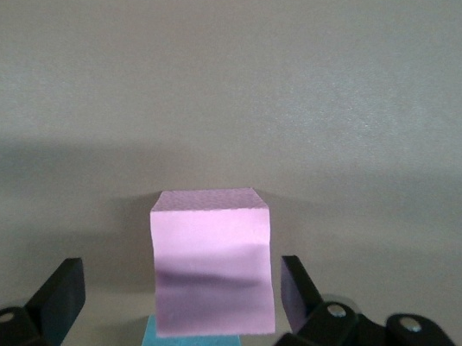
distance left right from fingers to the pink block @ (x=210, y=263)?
Right 1.3 centimetres

